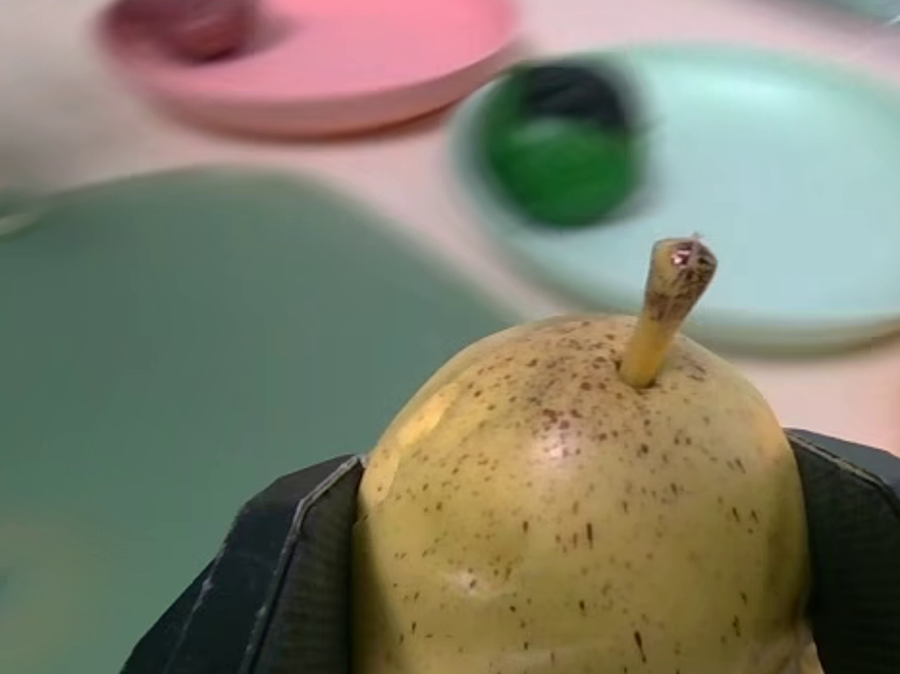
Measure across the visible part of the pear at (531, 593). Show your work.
Actual size ≈ 5.5 cm
Edges: (353, 664), (799, 487)
Apparent size = √((799 − 353)² + (664 − 487)²) = 480 px
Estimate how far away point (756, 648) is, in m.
0.081
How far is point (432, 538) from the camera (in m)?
0.081
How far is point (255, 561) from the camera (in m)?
0.071
